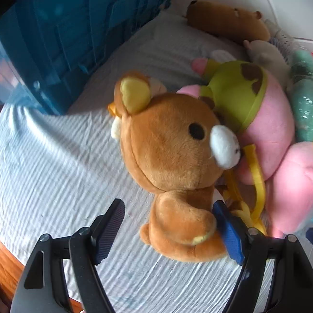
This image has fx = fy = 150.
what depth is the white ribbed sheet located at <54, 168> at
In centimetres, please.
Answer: Close to 18.4 centimetres.
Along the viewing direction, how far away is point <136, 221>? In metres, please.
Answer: Somewhere near 0.178 metres.
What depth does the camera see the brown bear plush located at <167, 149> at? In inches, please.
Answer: Roughly 4.2 inches.
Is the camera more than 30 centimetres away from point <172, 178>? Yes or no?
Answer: no
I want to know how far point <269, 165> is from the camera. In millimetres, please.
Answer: I'd say 146 millimetres.
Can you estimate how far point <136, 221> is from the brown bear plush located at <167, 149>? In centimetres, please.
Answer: My estimate is 11.9 centimetres.
